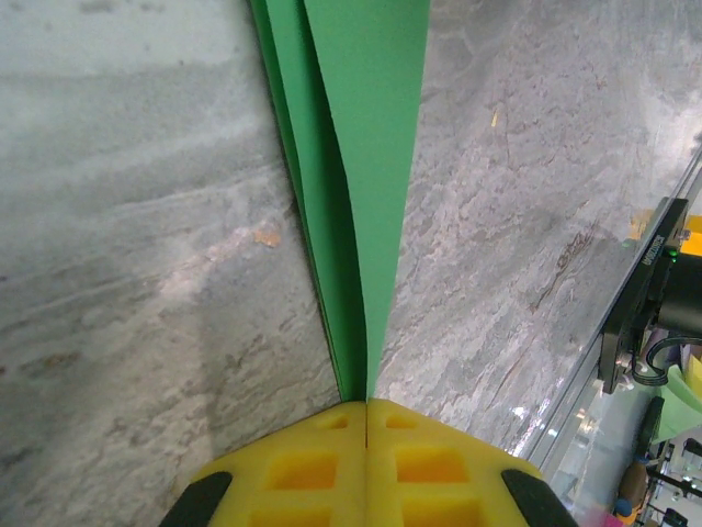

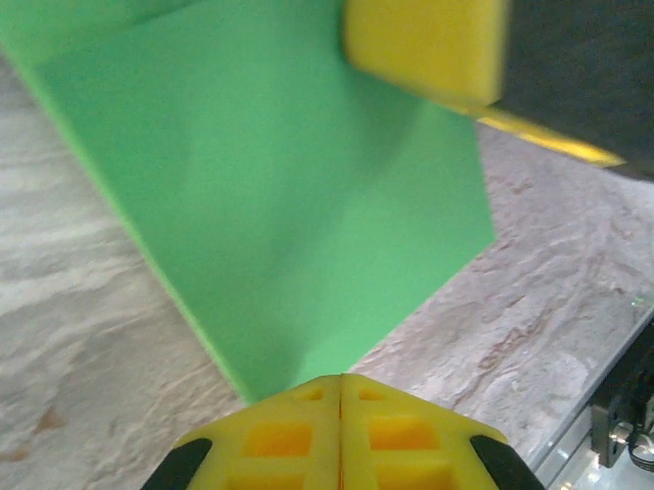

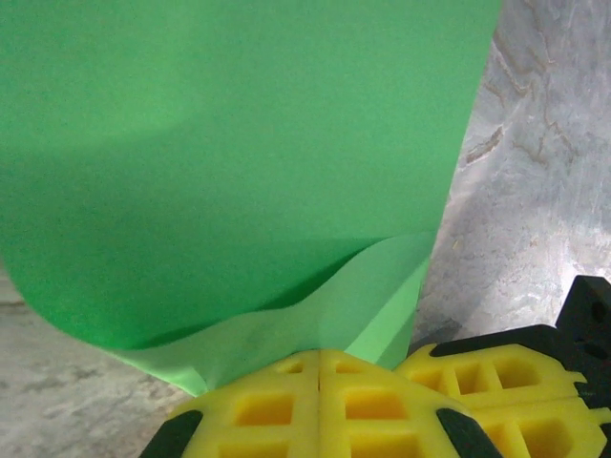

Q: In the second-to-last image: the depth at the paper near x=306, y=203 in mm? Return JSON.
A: {"answer_mm": 95}
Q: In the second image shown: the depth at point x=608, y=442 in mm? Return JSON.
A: {"answer_mm": 255}
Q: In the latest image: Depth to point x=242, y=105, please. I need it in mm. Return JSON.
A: {"answer_mm": 61}
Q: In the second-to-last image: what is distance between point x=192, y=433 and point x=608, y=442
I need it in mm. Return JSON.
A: {"answer_mm": 292}
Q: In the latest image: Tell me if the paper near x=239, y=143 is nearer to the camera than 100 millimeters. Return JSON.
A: {"answer": true}
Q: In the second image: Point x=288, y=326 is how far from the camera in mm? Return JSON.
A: {"answer_mm": 100}
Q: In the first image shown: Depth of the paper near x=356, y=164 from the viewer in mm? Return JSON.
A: {"answer_mm": 74}
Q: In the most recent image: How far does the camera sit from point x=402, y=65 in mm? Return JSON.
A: {"answer_mm": 85}
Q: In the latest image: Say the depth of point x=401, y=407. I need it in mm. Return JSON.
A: {"answer_mm": 67}
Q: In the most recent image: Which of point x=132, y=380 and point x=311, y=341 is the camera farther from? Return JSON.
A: {"answer": "point x=311, y=341"}
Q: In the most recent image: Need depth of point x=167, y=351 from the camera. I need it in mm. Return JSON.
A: {"answer_mm": 63}
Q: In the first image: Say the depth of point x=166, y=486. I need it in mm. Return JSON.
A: {"answer_mm": 63}
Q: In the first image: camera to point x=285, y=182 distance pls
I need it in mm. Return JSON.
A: {"answer_mm": 67}
